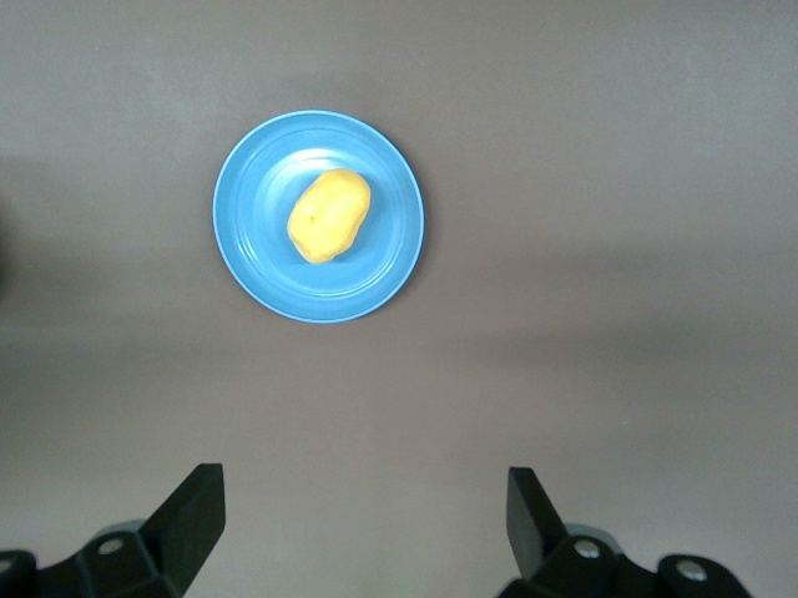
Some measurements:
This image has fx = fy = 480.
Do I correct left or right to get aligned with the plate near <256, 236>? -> For the plate near <256, 236>, it's left.
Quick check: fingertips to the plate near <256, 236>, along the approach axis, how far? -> That'd be 32.4 cm.
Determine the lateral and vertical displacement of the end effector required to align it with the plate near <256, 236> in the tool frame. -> It's 13.0 cm left and 8.7 cm up.
